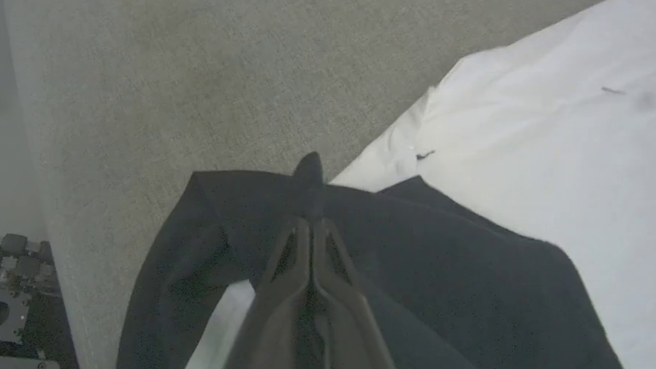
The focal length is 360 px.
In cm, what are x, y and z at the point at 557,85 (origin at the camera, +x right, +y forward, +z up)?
(13.2, 21.8, 5.7)

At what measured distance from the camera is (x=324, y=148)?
202mm

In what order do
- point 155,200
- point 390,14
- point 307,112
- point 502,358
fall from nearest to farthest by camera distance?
point 502,358
point 155,200
point 307,112
point 390,14

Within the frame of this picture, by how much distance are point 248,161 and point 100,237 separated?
93 millimetres

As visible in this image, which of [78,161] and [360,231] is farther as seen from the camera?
[78,161]

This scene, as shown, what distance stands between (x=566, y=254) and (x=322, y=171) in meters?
0.12

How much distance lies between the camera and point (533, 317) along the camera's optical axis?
0.539 ft

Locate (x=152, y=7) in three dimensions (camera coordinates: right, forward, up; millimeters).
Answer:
(-128, 252, 129)

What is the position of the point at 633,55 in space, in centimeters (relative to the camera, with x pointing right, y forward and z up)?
(18.4, 22.8, 7.8)

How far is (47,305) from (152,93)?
0.36 metres

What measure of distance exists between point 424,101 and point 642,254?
13.3cm

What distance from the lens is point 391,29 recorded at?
0.25 meters

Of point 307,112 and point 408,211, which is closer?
point 408,211

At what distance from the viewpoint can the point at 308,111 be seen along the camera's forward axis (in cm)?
21.3

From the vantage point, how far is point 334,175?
19.5 cm

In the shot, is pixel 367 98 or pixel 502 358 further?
pixel 367 98

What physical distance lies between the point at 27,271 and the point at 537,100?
534mm

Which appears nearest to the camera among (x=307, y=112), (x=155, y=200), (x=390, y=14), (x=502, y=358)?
(x=502, y=358)

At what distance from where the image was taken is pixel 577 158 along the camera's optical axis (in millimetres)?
205

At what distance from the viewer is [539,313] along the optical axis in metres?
0.17

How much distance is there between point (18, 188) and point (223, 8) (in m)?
0.74

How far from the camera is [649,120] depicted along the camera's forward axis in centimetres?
21.5

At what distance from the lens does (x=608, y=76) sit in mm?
224
